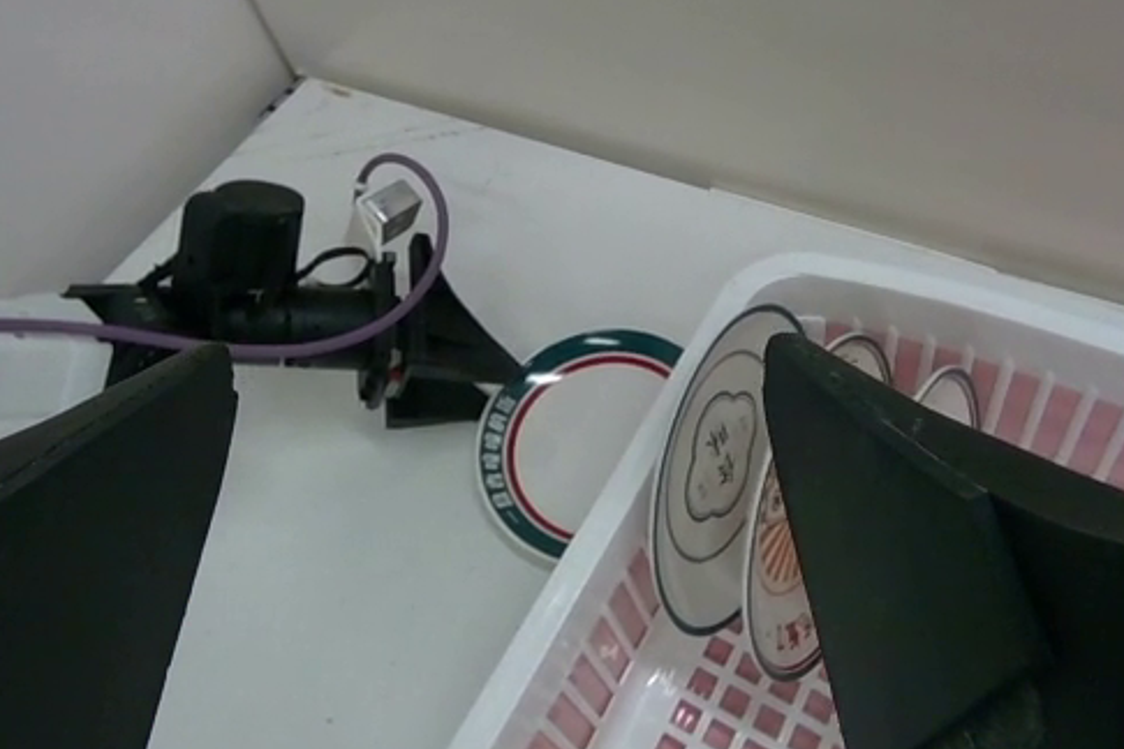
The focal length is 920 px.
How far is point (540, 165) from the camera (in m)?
0.829
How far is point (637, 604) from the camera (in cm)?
48.7
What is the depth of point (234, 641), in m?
0.600
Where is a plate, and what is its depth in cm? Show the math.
Pixel: (558, 428)
Opposite edges: (500, 522), (613, 331)
Size in the image = √((613 − 500)² + (522 − 331)²) = 222 px
Physical size ≈ 16.3 cm
Depth = focal length × physical size ÷ size in the image = 920 × 16.3 ÷ 222 = 67.5 cm
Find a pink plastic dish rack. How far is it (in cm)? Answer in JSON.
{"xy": [604, 696], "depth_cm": 48.5}
